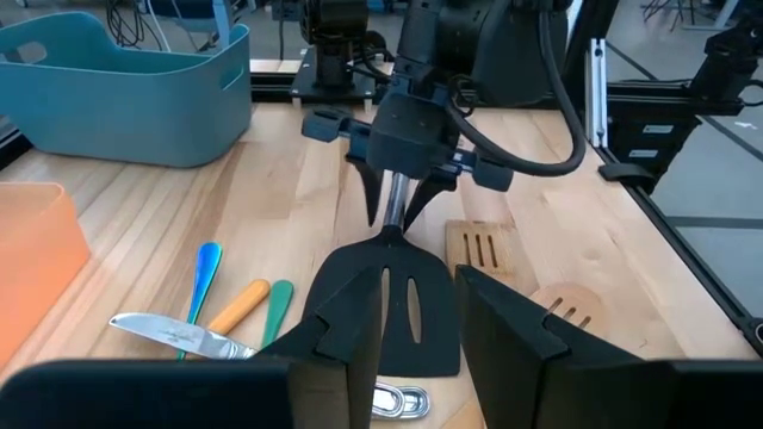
fingertip plane to the knife seen at [180, 337] (centimetres):
12.7
the knife seen at [180, 337] left or right of hand:
left
the blade seen at [399, 315] separation from fingertips (centimetres):
19.0
